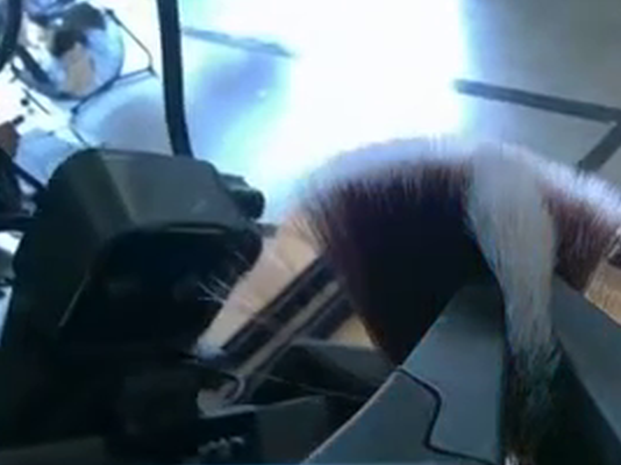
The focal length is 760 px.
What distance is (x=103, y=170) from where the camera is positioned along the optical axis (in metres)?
0.209

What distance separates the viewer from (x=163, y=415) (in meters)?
0.222

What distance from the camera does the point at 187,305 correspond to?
0.742 feet

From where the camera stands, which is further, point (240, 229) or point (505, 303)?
point (240, 229)

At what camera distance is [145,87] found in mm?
3668

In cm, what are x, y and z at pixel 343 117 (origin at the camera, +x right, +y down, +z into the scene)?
(12.6, -42.9, 282.7)

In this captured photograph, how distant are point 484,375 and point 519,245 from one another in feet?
0.097

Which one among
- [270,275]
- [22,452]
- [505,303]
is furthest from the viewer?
[270,275]

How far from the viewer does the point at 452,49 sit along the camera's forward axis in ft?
9.414

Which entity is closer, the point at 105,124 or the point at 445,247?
the point at 445,247

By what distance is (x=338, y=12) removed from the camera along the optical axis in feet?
11.791

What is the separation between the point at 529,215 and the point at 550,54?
2.647 meters

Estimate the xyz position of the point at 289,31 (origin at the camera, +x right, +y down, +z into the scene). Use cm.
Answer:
(-9.3, -96.3, 365.1)

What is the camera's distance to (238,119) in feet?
10.378

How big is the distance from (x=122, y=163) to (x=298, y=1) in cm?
387.5

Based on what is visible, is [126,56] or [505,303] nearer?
[505,303]

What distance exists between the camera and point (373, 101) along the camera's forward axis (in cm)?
282.5

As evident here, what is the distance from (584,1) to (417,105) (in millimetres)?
790

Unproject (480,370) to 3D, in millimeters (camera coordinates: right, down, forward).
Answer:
(16, 13, 73)

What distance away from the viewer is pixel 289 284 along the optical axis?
745 millimetres

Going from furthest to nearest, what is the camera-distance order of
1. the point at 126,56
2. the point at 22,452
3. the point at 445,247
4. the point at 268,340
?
the point at 126,56, the point at 268,340, the point at 22,452, the point at 445,247

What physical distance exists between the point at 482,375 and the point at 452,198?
42 millimetres

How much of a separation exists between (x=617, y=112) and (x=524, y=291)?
226.7 cm
